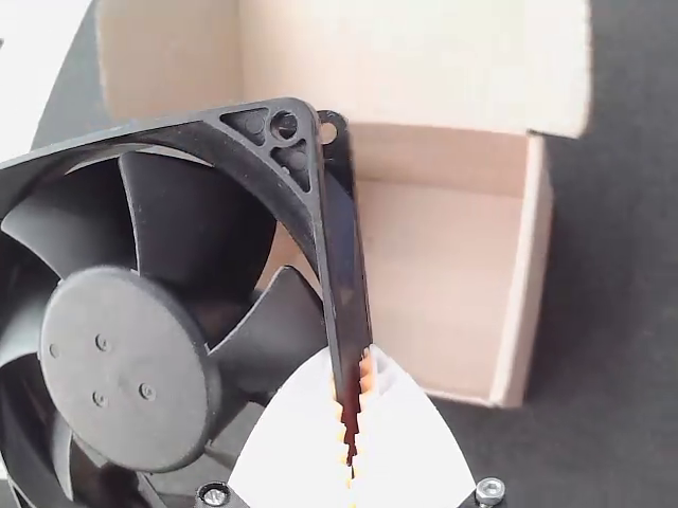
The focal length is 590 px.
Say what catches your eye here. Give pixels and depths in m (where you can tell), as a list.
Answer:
- fan (160, 319)
- box (445, 266): 0.355 m

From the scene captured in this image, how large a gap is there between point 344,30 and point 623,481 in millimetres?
297

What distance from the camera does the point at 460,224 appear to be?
0.357m

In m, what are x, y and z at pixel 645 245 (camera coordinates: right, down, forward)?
(0.180, -0.013, 0.309)

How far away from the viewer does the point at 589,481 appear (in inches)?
11.47

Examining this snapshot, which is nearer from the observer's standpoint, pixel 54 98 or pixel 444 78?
pixel 444 78

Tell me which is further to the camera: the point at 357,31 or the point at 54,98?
the point at 54,98

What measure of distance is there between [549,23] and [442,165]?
0.133 metres

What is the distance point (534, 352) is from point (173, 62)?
26.1 cm

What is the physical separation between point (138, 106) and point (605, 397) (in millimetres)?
302

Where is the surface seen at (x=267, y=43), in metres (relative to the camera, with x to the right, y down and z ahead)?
(-0.044, -0.124, 0.303)

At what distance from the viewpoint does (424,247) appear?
364mm

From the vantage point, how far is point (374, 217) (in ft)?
1.247

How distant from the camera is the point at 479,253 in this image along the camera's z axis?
34.8 cm

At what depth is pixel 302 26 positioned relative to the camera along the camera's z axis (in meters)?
0.290

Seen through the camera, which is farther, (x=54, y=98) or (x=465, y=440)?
(x=54, y=98)

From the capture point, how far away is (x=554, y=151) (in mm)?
344

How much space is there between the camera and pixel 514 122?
0.854 ft
